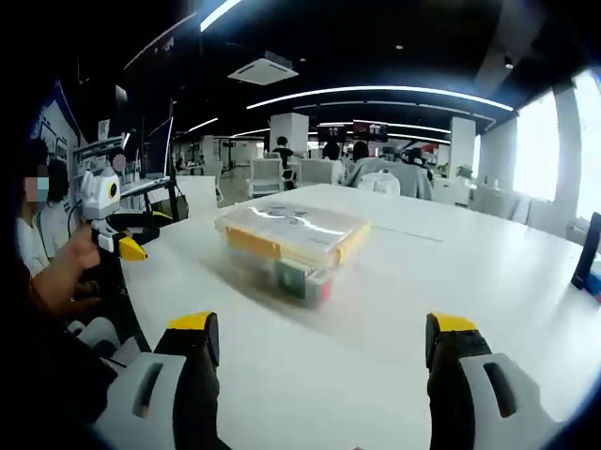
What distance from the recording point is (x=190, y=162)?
434.3 cm

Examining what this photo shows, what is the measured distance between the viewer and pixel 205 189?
1.796 metres

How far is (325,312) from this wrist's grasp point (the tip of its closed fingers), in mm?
128

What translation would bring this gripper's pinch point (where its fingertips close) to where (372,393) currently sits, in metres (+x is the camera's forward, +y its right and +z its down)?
(0.007, 0.036, 0.100)

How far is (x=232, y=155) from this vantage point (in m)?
4.571

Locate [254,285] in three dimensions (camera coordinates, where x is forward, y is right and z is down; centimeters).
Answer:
(28.6, -10.5, 8.8)

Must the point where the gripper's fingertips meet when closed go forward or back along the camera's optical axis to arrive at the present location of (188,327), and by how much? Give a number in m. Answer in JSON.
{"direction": "back", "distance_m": 0.055}

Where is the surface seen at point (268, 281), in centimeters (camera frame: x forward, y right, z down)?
(29.8, -8.5, 8.4)

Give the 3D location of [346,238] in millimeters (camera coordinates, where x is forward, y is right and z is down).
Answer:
(251, 30, 13)

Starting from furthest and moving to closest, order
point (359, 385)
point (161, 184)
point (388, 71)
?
point (388, 71), point (161, 184), point (359, 385)

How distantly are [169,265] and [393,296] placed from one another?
409mm

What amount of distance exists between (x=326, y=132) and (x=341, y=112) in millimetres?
1990

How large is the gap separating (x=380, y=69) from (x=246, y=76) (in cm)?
243.1

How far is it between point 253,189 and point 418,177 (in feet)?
6.964

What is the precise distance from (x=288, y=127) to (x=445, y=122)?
4.537m

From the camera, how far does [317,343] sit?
0.196 m

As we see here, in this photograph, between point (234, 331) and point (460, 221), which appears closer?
point (234, 331)

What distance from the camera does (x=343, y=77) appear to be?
310.7 centimetres

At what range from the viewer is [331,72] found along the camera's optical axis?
2.947m

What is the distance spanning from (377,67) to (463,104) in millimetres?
2568

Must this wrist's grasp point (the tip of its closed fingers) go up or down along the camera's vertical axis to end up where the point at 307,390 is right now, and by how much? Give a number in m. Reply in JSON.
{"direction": "down", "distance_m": 0.095}

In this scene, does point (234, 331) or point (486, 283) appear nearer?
point (234, 331)

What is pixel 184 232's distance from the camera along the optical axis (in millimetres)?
451

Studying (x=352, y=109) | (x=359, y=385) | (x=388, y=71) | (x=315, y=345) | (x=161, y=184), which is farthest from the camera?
(x=352, y=109)

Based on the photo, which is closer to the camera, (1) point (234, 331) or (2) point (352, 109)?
(1) point (234, 331)

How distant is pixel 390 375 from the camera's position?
152 millimetres

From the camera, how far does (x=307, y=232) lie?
257 millimetres
